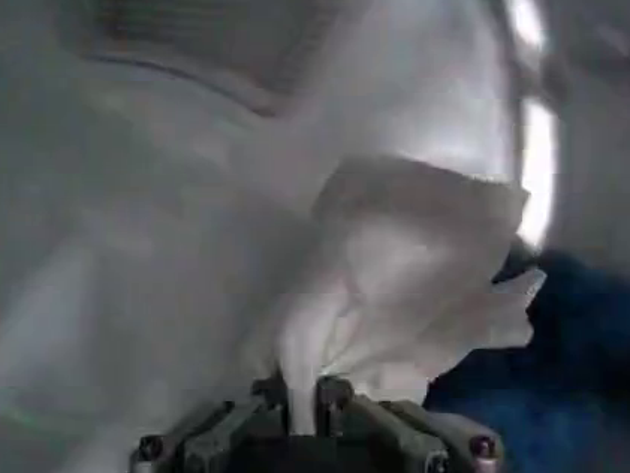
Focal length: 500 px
distance point column 183, row 252 to point column 105, row 205 (cm):
5
spatial distance point column 114, row 175 to point column 193, row 244 (cm):
6
point column 183, row 252 camera range (cm):
28
point column 178, row 249 camera distance (cm):
28
point column 105, row 205 distance from viewpoint (cm):
28
point column 114, row 175 depth from viewpoint (cm):
28
point column 186, row 225 distance from lens (cm):
28
